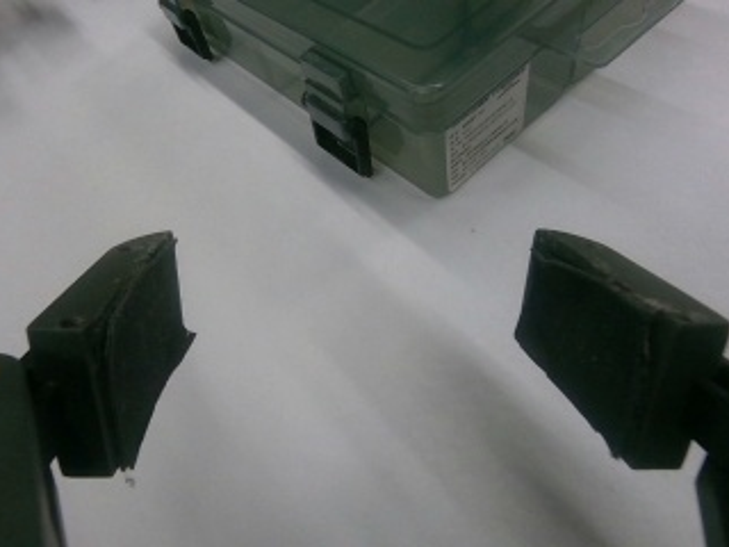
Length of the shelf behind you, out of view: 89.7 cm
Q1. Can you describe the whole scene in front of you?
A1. My two dark gripper fingers are open over a plain white surface. Beyond them sits a see-through green case with latches along one side and a printed white label on another. The space between my fingers is empty.

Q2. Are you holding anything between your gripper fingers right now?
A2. No, there is nothing between my gripper fingers.

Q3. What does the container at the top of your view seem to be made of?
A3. Translucent plastic

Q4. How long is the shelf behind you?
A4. 89.7 cm

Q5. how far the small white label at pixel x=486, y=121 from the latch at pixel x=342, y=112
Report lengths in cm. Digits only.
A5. 4.3

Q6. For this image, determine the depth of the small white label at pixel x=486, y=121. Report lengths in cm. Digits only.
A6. 15.2

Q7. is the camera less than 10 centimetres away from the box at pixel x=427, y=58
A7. No.

